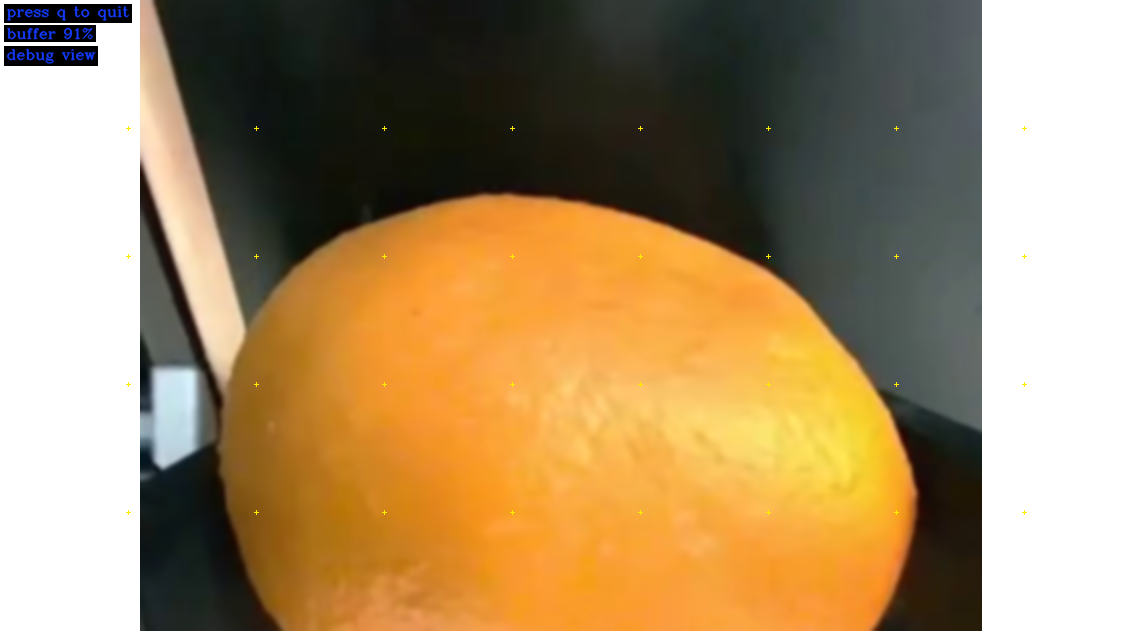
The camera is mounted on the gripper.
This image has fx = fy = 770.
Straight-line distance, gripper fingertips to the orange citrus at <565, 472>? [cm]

Distance from the fingertips to the orange citrus at <565, 472>: 4.3cm.

